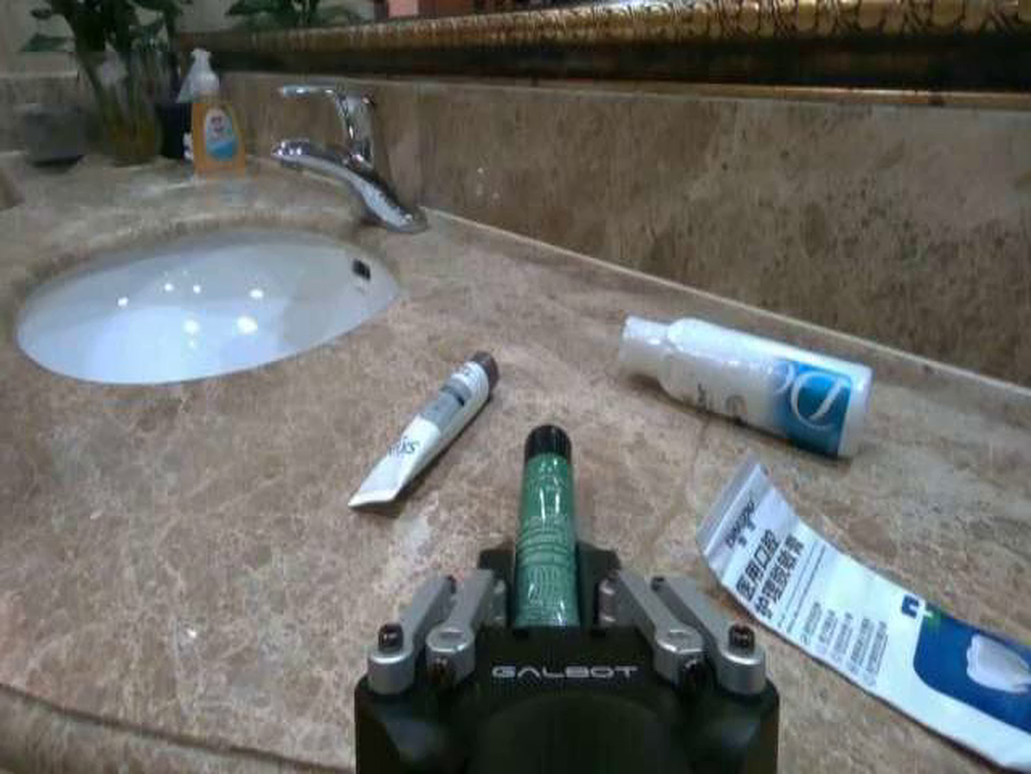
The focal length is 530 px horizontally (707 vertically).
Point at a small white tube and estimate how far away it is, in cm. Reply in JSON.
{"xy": [426, 432], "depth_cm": 28.2}
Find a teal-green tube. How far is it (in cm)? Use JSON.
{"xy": [543, 529], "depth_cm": 21.4}
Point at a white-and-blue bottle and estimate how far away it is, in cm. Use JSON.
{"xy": [749, 382], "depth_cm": 29.4}
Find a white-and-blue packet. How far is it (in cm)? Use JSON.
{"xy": [852, 610], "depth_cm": 20.5}
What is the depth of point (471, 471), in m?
0.282
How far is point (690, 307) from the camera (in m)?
0.452
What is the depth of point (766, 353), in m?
0.291
